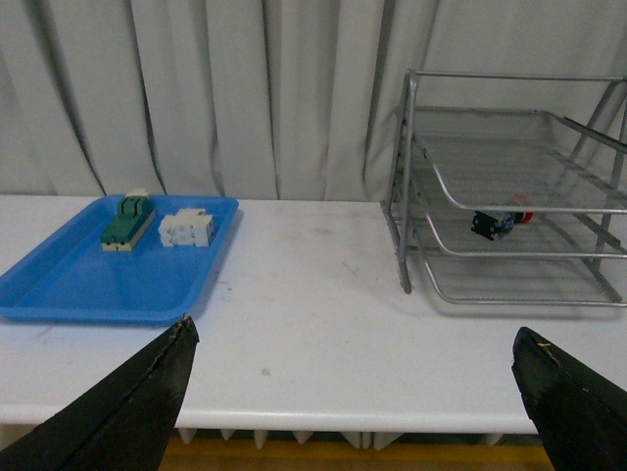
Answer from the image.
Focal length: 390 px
Operator: Are the camera and the green block @ (127, 224) separated by more than 390 millimetres?
1. No
2. Yes
Robot: 2. Yes
Operator: The point at (27, 151) to the white block @ (187, 228), how far?
1. 1659 millimetres
2. 803 millimetres
3. 389 millimetres
4. 3426 millimetres
Robot: 3. 389 millimetres
Operator: What depth would a depth sensor at the camera report for the rack @ (407, 196)?
1. 1200 millimetres
2. 549 millimetres
3. 251 millimetres
4. 115 millimetres
Robot: 2. 549 millimetres
Operator: the white block @ (187, 228) or the point at (27, 151) nearer to camera
1. the point at (27, 151)
2. the white block @ (187, 228)
Robot: 2. the white block @ (187, 228)
Operator: Find the distance between the blue tray @ (88, 284) and the rack @ (407, 196).
1. 257 millimetres
2. 463 millimetres
Robot: 2. 463 millimetres
